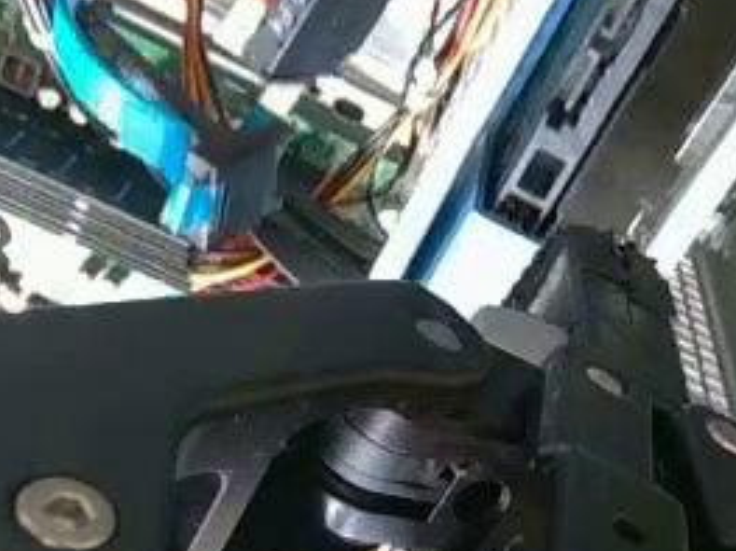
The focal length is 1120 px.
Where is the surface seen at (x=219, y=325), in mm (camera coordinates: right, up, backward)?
(-13, -4, -98)

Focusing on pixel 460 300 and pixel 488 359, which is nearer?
pixel 488 359

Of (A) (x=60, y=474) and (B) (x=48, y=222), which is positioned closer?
(A) (x=60, y=474)

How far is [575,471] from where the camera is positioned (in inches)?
3.65

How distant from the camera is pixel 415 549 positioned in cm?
10.6

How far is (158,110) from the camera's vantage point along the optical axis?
0.158 metres

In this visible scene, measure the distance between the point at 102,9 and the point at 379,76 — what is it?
0.085 metres

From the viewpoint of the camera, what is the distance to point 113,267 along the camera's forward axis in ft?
1.182

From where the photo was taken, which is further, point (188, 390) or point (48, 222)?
point (48, 222)

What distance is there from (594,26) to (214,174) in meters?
0.064

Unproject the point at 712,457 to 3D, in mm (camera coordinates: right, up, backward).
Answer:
(37, -19, -114)

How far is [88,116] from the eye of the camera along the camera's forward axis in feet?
1.076

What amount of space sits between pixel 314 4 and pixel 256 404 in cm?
6.5

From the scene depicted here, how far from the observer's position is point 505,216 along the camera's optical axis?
7.29 inches

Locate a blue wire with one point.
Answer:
(82,51)

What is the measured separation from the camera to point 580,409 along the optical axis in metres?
0.112

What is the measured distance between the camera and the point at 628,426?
0.112 m

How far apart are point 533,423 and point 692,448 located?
0.062 feet
